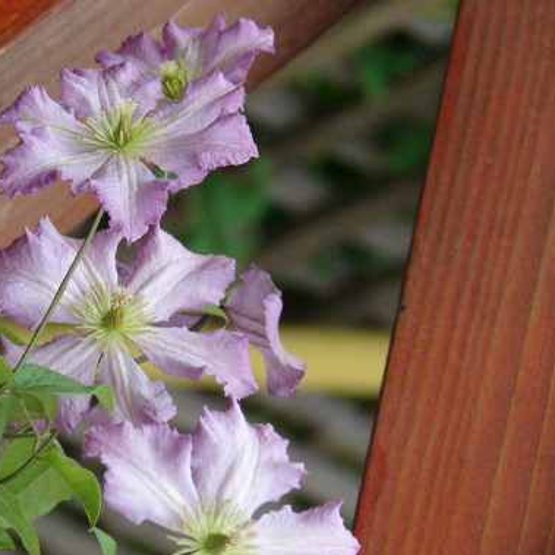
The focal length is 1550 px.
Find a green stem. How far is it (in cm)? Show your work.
Position in the image: (59, 293)
Endpoints: (3, 388), (103, 208)
Size in pixels = √((103 - 3)² + (388 - 208)²) = 206 px
Real size ≈ 6.2 cm
Distance = focal length · real size / size in pixels = 1550 · 6.2 / 206 = 46.7 cm
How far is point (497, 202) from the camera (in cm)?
59.9
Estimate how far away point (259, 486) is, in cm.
48.4
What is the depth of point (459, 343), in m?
0.586
